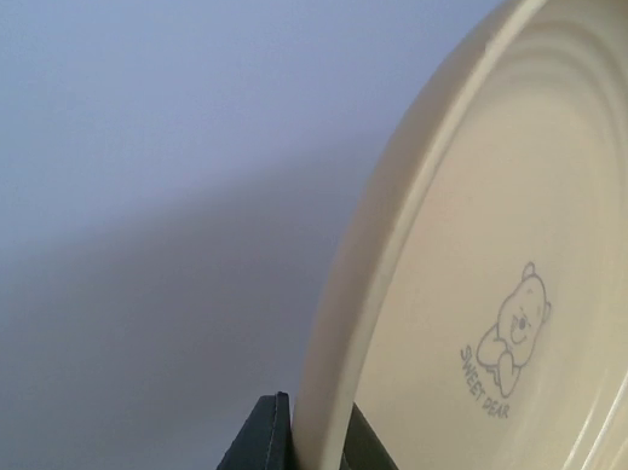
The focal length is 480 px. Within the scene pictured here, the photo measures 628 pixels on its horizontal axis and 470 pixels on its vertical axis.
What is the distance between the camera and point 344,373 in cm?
7.4

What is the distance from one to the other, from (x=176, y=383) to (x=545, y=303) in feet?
1.391

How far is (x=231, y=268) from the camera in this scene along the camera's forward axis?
47.5 cm

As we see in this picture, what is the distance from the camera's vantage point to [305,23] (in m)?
0.410

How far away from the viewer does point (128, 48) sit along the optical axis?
0.361m

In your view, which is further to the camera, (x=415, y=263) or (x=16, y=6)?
(x=16, y=6)

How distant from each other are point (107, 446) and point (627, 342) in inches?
19.51

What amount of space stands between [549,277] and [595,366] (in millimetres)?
66

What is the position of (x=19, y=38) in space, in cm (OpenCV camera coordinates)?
(-20.7, -13.9, 33.0)

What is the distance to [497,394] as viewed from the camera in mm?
169

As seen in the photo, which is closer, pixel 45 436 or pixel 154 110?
pixel 154 110

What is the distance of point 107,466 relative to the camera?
0.508 m

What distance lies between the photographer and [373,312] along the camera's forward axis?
76 mm

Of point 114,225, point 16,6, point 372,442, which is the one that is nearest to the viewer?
point 372,442

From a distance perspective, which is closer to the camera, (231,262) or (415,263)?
(415,263)

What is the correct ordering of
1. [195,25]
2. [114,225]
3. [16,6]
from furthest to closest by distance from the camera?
[114,225]
[195,25]
[16,6]

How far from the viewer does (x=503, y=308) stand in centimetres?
16.1

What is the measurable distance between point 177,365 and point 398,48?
15.33 inches

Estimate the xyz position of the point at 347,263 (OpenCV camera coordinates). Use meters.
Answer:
(0.006, 0.005, 0.080)

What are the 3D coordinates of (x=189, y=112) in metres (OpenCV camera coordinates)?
(-0.105, -0.102, 0.398)

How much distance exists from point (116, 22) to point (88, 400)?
0.354 m

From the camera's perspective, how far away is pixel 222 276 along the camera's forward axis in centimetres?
47.3
